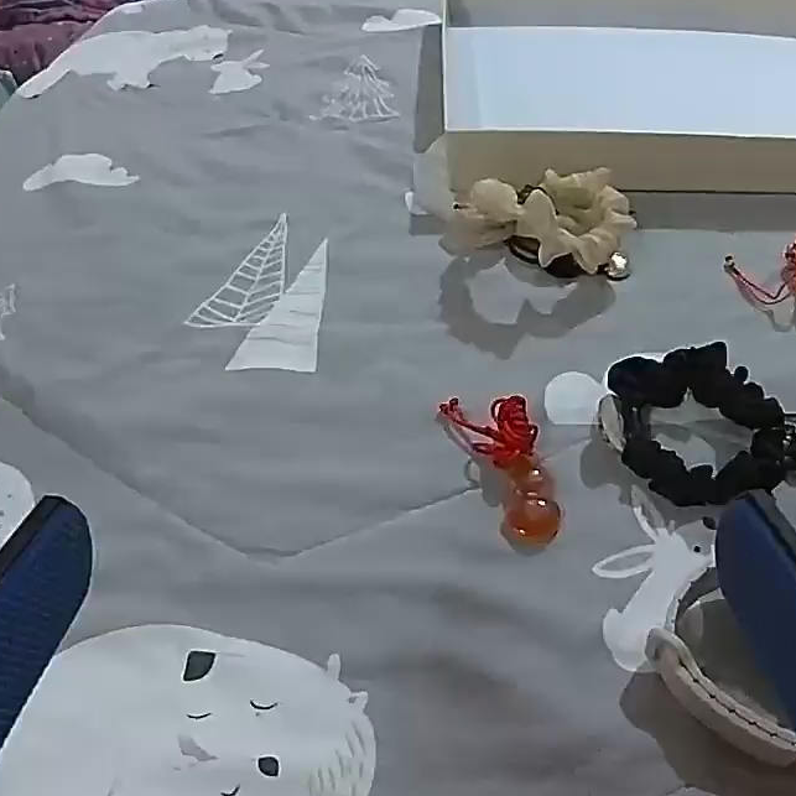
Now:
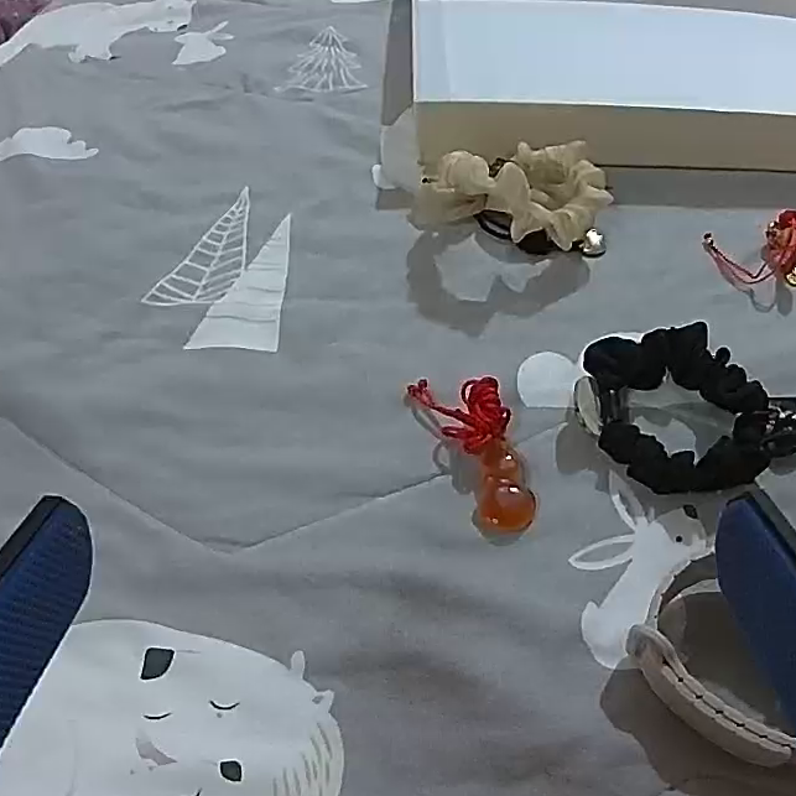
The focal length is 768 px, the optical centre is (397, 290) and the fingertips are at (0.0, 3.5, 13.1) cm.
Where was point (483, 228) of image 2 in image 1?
[512, 252]
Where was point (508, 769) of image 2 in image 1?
[532, 766]
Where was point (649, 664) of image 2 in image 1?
[666, 666]
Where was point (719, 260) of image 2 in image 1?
[740, 282]
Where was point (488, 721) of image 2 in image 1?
[513, 721]
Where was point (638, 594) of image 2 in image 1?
[657, 601]
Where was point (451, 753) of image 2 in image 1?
[478, 751]
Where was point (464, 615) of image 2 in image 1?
[492, 621]
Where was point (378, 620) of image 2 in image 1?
[411, 626]
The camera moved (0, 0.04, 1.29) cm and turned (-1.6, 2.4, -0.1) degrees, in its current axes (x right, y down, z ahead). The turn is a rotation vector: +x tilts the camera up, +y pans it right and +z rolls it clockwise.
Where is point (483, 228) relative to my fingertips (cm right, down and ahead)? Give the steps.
Match in image 1: (512, 252)
Lens distortion: small
Corrected for the turn = (512, 252) rotated by (1.6, -2.4, 0.1) degrees = (480, 231)
Disparity in x = 480 − 483 = -3 px, too small to triangulate
Depth by eye ≈ 32.1 cm
Right of the camera = (x − centre x) × depth ÷ focal length = (483 − 397) × 32.1 ÷ 768 = 3.6 cm
Down from the camera = (y − centre y) × depth ÷ focal length = (228 − 290) × 32.1 ÷ 768 = -2.6 cm
From the fingertips = (right, down, depth) − fingertips = (3.6, -2.6, 32.1) − (0.0, 3.5, 13.1) = (3.6, -6.1, 19.0) cm
Would closing now pinch that exact spot? no
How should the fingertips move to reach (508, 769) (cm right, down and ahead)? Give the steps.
Match in image 1: (532, 766)
Lens distortion: large, but it mostly cancels out here
Corrected for the turn = (532, 766) rotated by (1.6, -2.4, 0.1) degrees = (496, 734)
Disparity in y = 734 − 769 = -35 px
Pixels from centre = 734 − 290 = 444 px
Depth = (focal length × move down − pixels from centre × move ahead) ÷ disparity = (768 × 0.04 − 444 × 1.29) ÷ (-35) = (30.72 − 572.76) ÷ (-35) = -542.04 ÷ (-35) = 15.5 cm
Right of the camera ≈ 2.6 cm
Down from the camera ≈ 11.4 cm
From the fingertips = (right, down, depth) − fingertips = (2.6, 11.4, 15.5) − (0.0, 3.5, 13.1) = (2.6, 7.9, 2.4) cm
Would closing now pinch that exact spot? no
